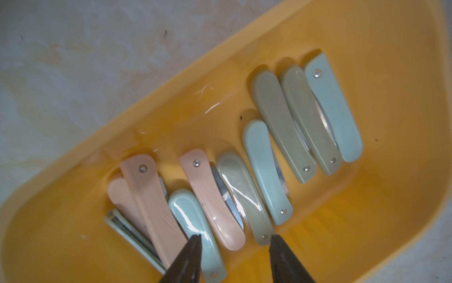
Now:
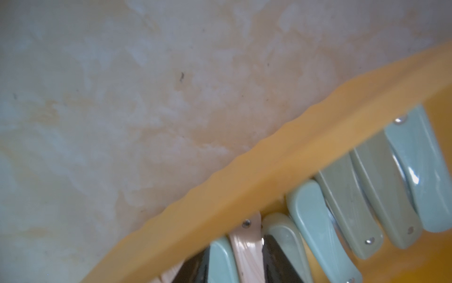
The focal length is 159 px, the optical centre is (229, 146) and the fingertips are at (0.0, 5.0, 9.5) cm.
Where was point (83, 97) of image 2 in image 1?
[82, 44]
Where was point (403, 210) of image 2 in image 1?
[327, 143]
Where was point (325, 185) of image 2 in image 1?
[269, 123]
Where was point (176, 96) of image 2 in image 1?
[160, 48]
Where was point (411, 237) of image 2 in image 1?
[334, 165]
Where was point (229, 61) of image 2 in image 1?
[202, 25]
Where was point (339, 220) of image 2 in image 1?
[284, 152]
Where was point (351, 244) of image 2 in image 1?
[294, 171]
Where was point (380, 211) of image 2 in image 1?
[311, 144]
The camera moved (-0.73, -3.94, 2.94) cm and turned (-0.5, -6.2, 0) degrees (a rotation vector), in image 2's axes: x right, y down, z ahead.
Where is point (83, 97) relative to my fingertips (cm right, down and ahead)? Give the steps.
Match in image 1: (82, 44)
Lens distortion: small, but non-square pixels can throw off triangulation
Estimated depth ≈ 8.2 cm
Right of the camera ≈ -7.6 cm
Down from the camera ≈ -2.4 cm
From the fingertips = (right, down, depth) − fingertips = (-7.6, -2.4, 8.2) − (0.0, 5.0, 9.5) = (-7.6, -7.4, -1.3) cm
Between the fingers? no
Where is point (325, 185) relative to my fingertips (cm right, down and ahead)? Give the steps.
Match in image 1: (269, 123)
Lens distortion: small
Without the rotation = (269, 123) rotated by (0.5, 6.2, 0) degrees = (288, 121)
Parallax in y = 121 − 185 = -64 px
Pixels from centre = 121 − 146 = -25 px
Depth = (focal length × move down − pixels from centre × move ahead) / parallax = (159 × (-3.94) − (-25) × 2.94) / (-64) = (-626.46 − (-73.5)) / (-64) = -552.96 / (-64) = 8.6 cm
Right of the camera = (x − centre x) × depth / focal length = (325 − 229) × 8.6 / 159 = 5.2 cm
Down from the camera = (y − centre y) × depth / focal length = (185 − 146) × 8.6 / 159 = 2.1 cm
From the fingertips = (right, down, depth) − fingertips = (5.2, 2.1, 8.6) − (0.0, 5.0, 9.5) = (5.2, -2.9, -0.9) cm
Between the fingers? no
